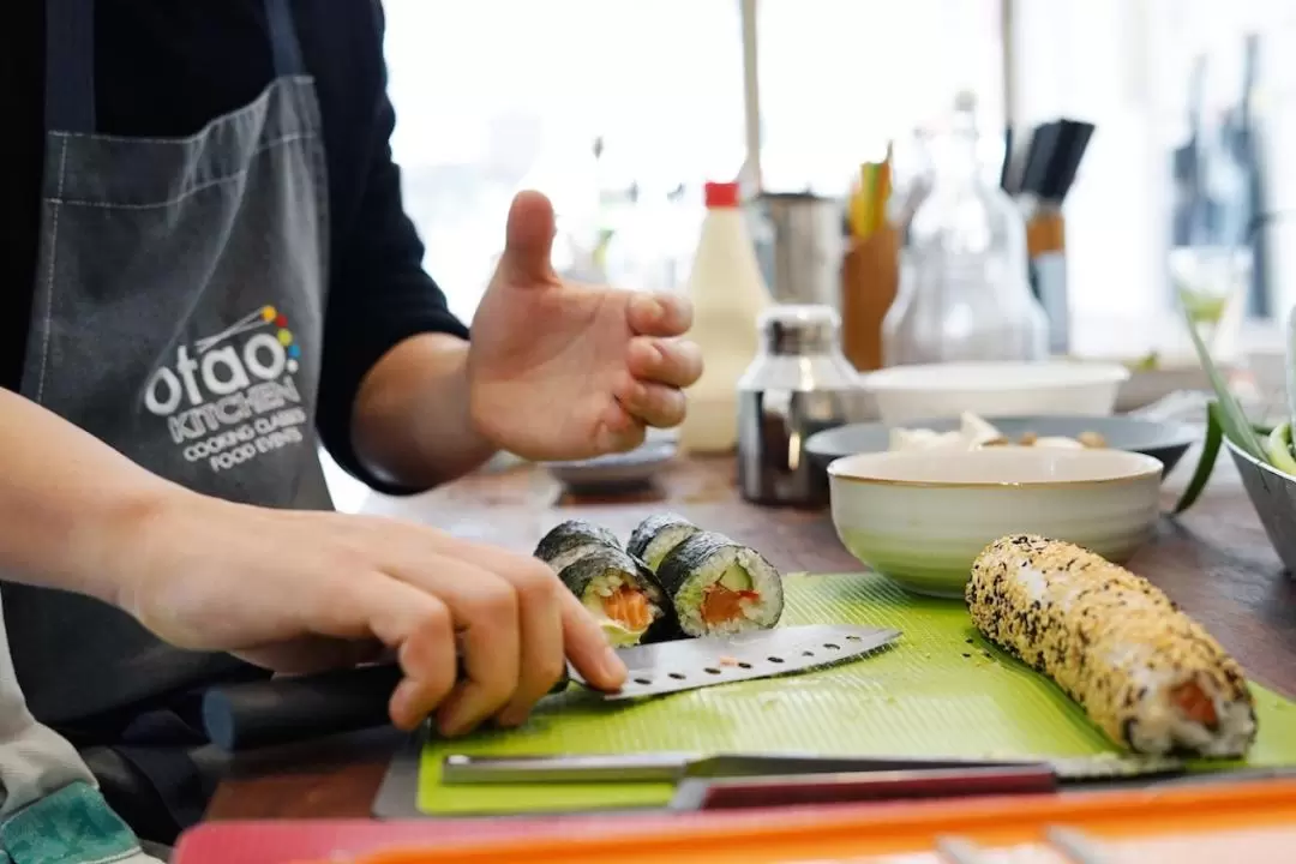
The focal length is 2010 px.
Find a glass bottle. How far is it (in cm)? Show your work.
Position in the image: (963, 267)
Opposite edges: (963, 94), (963, 360)
Size in the image = 360 − 94 = 266 px
Actual size ≈ 22.0 cm
Distance from the camera = focal length × actual size / size in the image = 2010 × 22.0 / 266 = 166.2 cm
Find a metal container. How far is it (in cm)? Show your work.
Position in the image: (792, 403)
Opposite edges: (774, 502), (813, 307)
Size in the image = √((813 − 774)² + (502 − 307)²) = 199 px
Actual size ≈ 12.8 cm
Distance from the camera = focal length × actual size / size in the image = 2010 × 12.8 / 199 = 129.3 cm
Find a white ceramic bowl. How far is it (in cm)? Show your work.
Position in the image: (987, 507)
Opposite edges: (833, 517), (1157, 493)
Size in the image = √((1157 − 833)² + (517 − 493)²) = 325 px
Actual size ≈ 15.3 cm
Distance from the camera = focal length × actual size / size in the image = 2010 × 15.3 / 325 = 94.6 cm
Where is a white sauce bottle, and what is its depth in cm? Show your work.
Position in the image: (724, 321)
Opposite edges: (713, 453), (731, 183)
Size in the image = √((731 − 713)² + (453 − 183)²) = 271 px
Actual size ≈ 21.8 cm
Distance from the camera = focal length × actual size / size in the image = 2010 × 21.8 / 271 = 161.7 cm
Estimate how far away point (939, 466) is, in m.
1.018
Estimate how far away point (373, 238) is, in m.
1.358
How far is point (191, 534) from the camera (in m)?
0.813
